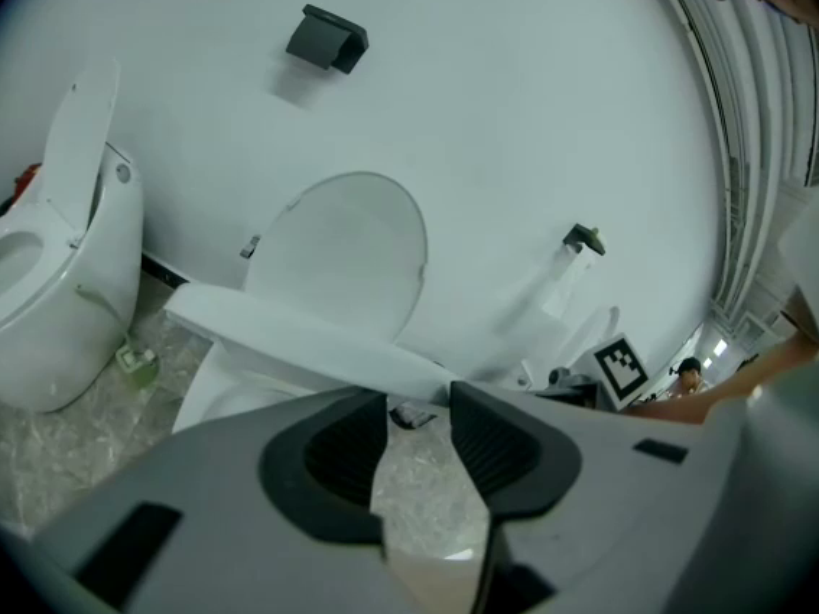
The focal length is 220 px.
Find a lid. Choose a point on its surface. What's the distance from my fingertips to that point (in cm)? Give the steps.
Where the fingertips would meet: pixel (431, 378), depth: about 11.0 cm
Lid: pixel (344, 256), depth: about 41.7 cm
Ahead = object depth - fingertip depth = 41.7 - 11.0 = 30.7 cm
Right of the fingertips: about -15.0 cm
Down from the fingertips: about -9.5 cm
Straight-line distance = sqrt(ahead^2 + right^2 + down^2) = sqrt(30.7^2 + (-15.0)^2 + (-9.5)^2) = 35.5 cm
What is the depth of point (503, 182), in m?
0.659
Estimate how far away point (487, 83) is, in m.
0.496
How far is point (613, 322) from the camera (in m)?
0.827
